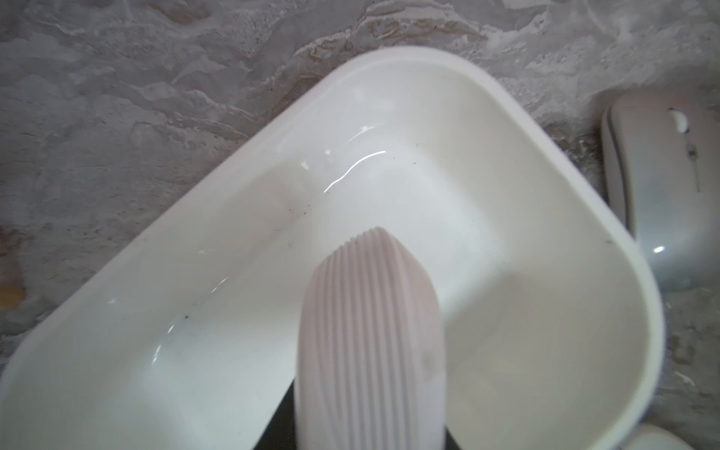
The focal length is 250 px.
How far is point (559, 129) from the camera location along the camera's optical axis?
0.521 feet

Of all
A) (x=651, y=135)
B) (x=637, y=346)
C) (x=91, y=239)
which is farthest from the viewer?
(x=91, y=239)

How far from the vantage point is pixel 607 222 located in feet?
0.321

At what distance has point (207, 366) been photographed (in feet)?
0.510

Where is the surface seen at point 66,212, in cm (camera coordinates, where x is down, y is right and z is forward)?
(-1.1, -18.8, 16.5)

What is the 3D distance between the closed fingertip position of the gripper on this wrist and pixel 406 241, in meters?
0.080

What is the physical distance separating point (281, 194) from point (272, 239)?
27 mm

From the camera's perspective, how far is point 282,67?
0.541ft

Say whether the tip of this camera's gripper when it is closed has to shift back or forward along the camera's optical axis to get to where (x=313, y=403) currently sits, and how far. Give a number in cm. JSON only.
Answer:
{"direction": "back", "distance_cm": 3.7}

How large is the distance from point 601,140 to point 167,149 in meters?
0.278

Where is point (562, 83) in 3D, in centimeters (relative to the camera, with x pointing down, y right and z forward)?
(-8.7, 13.3, 16.0)

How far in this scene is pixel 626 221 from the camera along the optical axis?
0.139m

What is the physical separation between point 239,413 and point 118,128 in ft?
0.620

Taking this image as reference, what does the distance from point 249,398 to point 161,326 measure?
0.228 feet

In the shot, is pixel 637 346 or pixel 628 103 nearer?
pixel 637 346

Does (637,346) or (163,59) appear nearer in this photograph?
(637,346)

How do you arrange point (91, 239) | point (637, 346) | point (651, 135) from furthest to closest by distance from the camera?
point (91, 239) → point (651, 135) → point (637, 346)

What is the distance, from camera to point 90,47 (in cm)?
17.0

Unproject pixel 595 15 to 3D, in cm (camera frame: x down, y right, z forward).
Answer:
(-12.9, 15.5, 16.2)

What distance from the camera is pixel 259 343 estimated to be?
0.507ft

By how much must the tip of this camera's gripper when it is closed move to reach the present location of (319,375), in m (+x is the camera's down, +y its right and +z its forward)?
(-0.018, -0.008, -0.035)

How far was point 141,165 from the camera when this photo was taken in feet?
0.542

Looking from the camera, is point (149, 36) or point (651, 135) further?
point (149, 36)

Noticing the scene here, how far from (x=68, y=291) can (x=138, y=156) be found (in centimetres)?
9.3

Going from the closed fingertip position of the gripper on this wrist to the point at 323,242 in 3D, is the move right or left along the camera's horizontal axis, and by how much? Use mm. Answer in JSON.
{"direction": "left", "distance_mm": 19}

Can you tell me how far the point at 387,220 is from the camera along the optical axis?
15.4 centimetres
